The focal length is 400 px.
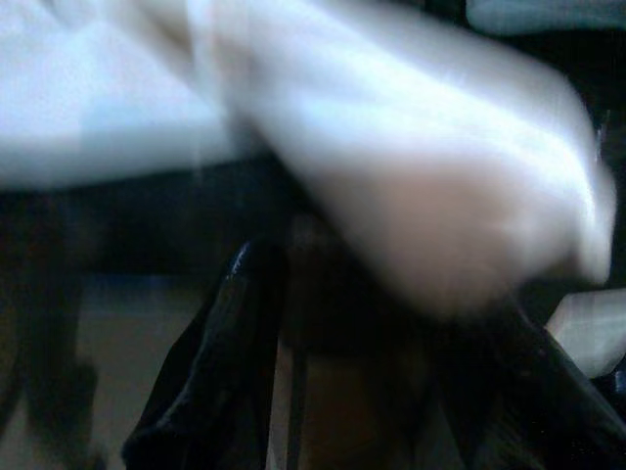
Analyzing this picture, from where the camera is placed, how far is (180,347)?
63 mm

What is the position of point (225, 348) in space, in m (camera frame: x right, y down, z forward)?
(-0.013, 0.018, 0.061)

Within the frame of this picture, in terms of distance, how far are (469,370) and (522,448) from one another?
0.043 feet

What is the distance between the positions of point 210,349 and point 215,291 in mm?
11

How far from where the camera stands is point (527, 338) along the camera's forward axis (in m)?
0.062

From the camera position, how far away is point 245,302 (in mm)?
64

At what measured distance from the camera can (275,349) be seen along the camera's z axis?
0.078 m

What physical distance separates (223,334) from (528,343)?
0.048m

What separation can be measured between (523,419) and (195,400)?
0.047 metres

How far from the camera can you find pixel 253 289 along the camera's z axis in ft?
0.211

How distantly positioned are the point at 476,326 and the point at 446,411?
18mm

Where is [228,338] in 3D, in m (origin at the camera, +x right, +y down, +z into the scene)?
(-0.013, 0.017, 0.062)

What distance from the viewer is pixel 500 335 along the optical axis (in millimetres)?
63

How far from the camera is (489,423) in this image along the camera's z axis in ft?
0.204

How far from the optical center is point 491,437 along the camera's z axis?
0.199ft

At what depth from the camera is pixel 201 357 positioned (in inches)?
2.37

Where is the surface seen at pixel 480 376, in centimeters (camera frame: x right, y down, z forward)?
(2.7, 2.4, 6.4)
